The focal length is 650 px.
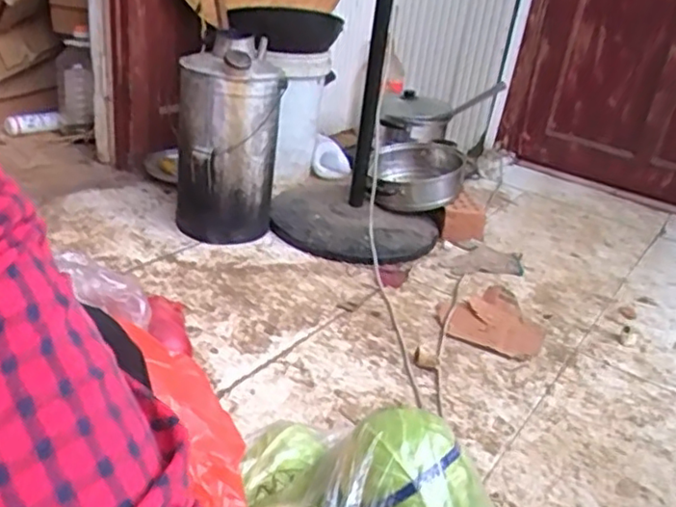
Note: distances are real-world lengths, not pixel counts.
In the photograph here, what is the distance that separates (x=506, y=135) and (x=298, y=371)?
3.893 feet

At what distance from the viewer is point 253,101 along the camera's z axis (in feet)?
4.05

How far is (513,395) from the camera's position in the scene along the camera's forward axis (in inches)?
41.98

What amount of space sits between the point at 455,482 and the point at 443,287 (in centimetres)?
72.8

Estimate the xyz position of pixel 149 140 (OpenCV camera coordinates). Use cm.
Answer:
(-45.6, -27.4, 156.1)

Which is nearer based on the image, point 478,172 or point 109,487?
point 109,487

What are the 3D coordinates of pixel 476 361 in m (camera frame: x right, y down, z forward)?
(0.243, 0.190, 1.133)

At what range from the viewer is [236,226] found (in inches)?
54.13

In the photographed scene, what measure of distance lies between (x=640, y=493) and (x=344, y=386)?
44.8cm

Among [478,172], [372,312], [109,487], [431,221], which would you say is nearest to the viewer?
[109,487]

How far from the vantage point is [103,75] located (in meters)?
1.56

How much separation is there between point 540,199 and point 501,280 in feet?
1.68

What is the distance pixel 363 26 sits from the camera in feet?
5.26

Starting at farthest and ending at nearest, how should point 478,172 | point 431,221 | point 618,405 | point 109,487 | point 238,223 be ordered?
point 478,172
point 431,221
point 238,223
point 618,405
point 109,487

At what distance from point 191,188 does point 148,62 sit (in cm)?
38.9

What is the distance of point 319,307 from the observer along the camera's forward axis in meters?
1.23

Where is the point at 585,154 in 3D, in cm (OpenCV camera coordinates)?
(72.2, -28.8, 188.0)

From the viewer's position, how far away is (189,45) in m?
1.55

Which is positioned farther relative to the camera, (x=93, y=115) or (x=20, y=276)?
(x=93, y=115)

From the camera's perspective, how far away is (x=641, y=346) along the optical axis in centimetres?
121.2

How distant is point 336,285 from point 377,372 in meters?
0.27

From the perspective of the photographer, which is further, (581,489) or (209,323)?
(209,323)

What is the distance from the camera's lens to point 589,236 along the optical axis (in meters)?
1.61
